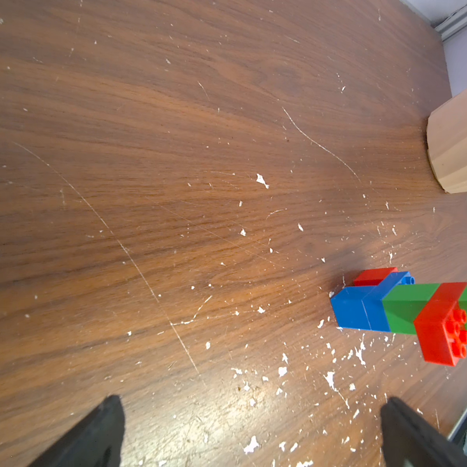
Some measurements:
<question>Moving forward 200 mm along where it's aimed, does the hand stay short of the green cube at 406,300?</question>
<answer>no</answer>
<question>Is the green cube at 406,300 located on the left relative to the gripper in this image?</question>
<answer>no</answer>
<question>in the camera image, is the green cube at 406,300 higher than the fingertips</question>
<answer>yes</answer>
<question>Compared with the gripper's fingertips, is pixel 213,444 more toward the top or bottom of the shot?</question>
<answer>bottom</answer>
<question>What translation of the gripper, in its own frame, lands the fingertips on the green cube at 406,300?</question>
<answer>right 136 mm; down 54 mm; forward 121 mm</answer>
